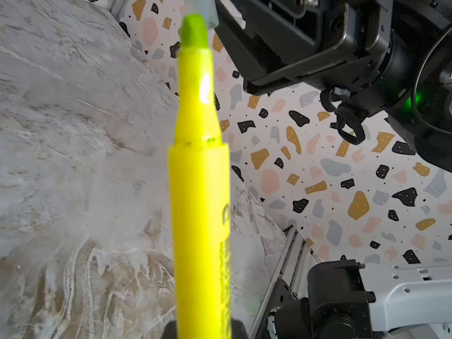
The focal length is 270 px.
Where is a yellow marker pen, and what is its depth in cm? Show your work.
Pixel: (198, 153)
Opposite edges: (171, 214), (229, 213)
Apparent span = sqrt((229 - 171)**2 + (214 - 213)**2) = 58 px
Real span ~ 1.3 cm
Distance = focal length * real span / apparent span = 270 * 1.3 / 58 = 6.1 cm
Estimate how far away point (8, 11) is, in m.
0.425
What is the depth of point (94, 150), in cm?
38.0
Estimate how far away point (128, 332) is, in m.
0.270
